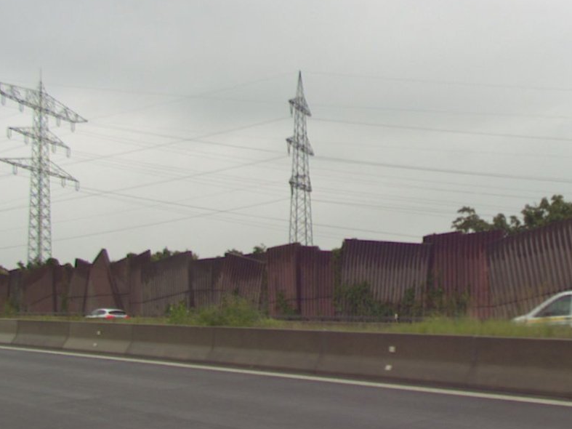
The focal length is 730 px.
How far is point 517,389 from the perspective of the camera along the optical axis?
1034cm

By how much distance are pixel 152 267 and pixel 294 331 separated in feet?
143

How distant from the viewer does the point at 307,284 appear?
45.6 meters

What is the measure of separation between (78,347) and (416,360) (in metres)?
12.0

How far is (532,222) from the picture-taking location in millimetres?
39751

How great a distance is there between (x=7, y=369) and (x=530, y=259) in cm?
2456

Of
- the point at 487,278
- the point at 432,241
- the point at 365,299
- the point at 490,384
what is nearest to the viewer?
the point at 490,384

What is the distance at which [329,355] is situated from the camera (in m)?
13.6

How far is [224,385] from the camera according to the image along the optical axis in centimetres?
1278

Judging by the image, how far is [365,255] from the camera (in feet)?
137

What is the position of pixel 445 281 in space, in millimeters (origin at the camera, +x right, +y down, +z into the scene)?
(8439, 3402, 37545)

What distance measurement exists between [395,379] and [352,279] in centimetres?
3023

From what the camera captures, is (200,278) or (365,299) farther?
(200,278)

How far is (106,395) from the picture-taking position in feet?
38.2

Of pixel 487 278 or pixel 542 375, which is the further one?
pixel 487 278

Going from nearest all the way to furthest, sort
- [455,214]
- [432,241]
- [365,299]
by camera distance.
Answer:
[432,241]
[365,299]
[455,214]

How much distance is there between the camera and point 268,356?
48.9ft

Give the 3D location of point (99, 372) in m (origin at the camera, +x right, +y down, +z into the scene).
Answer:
(-3.86, 3.23, 15.55)

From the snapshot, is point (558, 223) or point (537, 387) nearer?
point (537, 387)

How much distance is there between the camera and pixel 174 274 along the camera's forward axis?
5639 cm

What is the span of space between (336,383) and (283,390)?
1.25 meters

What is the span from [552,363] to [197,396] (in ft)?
17.8

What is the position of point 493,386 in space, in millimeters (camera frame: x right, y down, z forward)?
(3187, 2553, 10683)
